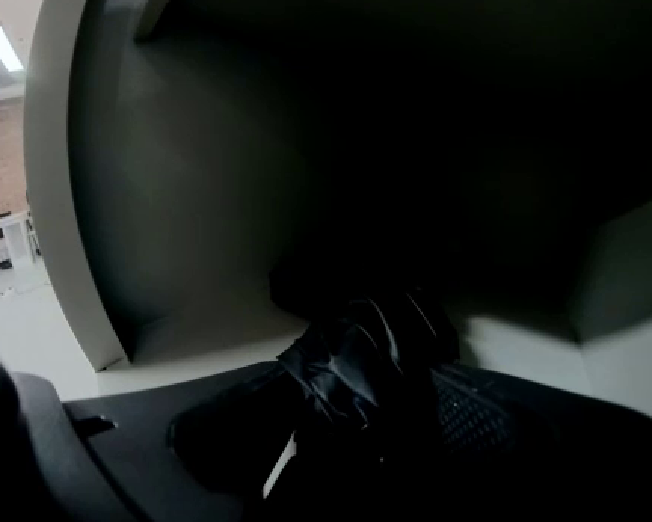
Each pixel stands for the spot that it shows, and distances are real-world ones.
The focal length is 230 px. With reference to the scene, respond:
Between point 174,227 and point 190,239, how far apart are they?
0.015m

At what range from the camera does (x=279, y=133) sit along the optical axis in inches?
6.95

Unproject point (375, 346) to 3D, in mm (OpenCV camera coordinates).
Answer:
(18, 32, 81)

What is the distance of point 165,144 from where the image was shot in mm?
115

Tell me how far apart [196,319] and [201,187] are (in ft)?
0.299

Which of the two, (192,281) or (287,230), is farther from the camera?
(287,230)

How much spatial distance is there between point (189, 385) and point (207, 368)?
0.070 meters

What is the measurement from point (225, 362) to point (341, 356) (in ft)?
0.273

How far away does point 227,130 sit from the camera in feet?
0.468

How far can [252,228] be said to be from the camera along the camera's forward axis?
0.620 feet

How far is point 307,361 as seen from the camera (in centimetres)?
8.3

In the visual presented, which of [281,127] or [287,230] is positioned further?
[287,230]

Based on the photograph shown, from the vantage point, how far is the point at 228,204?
165mm

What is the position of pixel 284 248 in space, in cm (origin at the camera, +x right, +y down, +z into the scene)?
(-4.1, -1.2, 22.3)

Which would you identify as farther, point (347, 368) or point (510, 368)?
point (510, 368)

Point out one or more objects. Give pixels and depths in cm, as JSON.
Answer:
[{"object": "folded black umbrella", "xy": [355, 365], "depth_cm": 7.5}]

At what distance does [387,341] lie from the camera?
83mm

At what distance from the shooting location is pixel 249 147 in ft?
0.529
